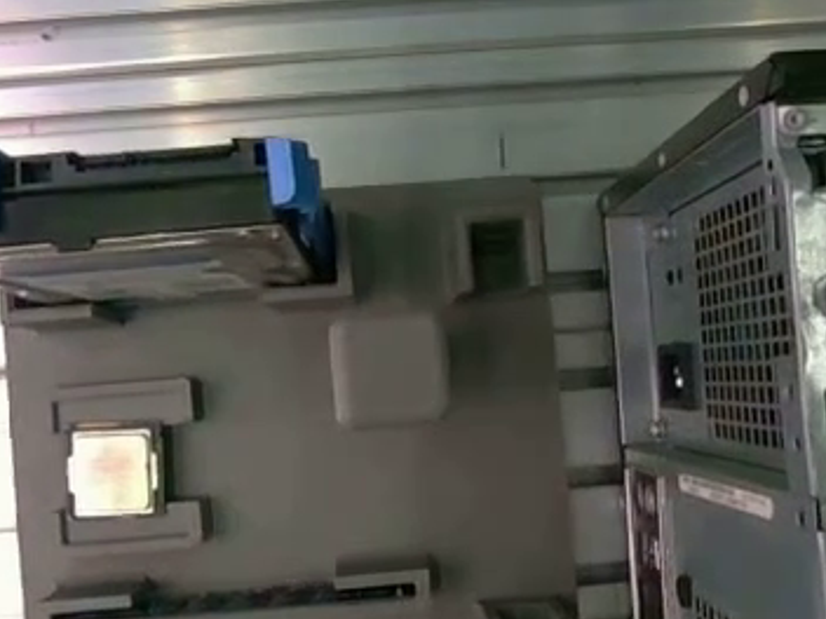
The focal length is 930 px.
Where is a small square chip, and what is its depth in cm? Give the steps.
Pixel: (116, 472)
Edge pixels: (66, 472), (160, 472)
Size in pixels = 160 - 66 = 94 px
Physical size: about 3.6 cm
Depth = focal length * physical size / size in pixels = 930 * 3.6 / 94 = 35.6 cm
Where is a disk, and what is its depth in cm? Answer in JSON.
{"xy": [76, 228], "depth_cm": 22.3}
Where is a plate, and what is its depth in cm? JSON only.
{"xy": [357, 491], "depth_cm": 36.8}
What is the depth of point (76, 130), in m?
0.380
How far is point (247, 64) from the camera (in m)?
0.382
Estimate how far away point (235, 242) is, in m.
0.236
